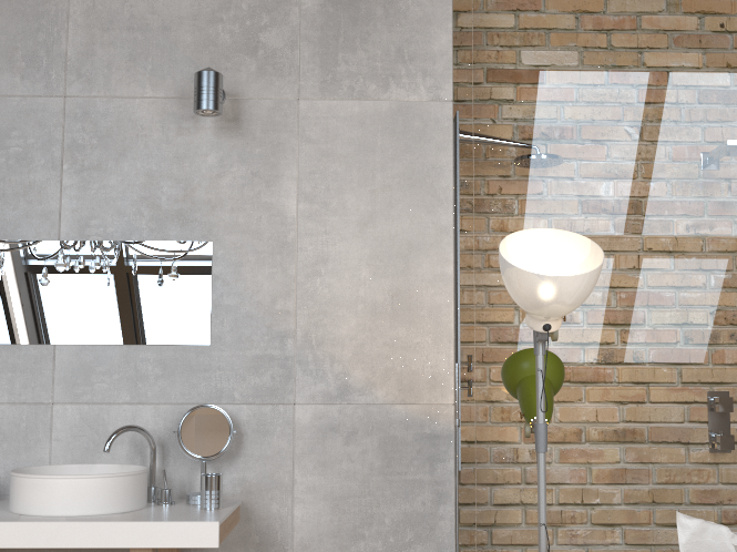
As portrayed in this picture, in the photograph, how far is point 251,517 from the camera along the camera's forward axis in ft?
11.5

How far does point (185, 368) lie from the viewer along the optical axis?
356 centimetres

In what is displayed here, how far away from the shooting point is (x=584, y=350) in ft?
9.68

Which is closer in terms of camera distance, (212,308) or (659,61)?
(659,61)

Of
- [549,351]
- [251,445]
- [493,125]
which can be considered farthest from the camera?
[251,445]

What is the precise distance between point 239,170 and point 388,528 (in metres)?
1.41

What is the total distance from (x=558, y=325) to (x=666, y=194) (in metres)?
0.76

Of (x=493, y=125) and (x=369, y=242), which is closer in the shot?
(x=493, y=125)

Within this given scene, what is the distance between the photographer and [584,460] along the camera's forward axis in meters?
2.92

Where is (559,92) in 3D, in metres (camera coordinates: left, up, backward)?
(-0.59, 0.57, -3.04)

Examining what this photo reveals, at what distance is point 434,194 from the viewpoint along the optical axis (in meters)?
3.64

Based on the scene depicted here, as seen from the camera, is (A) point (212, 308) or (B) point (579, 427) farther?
(A) point (212, 308)

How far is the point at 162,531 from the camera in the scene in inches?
116

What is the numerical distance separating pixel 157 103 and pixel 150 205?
385 millimetres

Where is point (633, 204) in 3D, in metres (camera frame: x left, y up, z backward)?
(-0.81, 0.22, -3.00)

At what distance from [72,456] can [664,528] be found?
2.03 meters

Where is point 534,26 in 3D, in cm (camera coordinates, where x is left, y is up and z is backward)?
(-52, 78, -306)

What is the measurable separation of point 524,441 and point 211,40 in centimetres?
190

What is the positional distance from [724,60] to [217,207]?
181cm

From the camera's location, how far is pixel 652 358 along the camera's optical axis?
295 centimetres

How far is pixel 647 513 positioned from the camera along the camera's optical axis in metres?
2.90

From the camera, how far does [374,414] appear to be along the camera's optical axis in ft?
11.7

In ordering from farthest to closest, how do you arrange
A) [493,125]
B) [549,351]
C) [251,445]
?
[251,445], [493,125], [549,351]
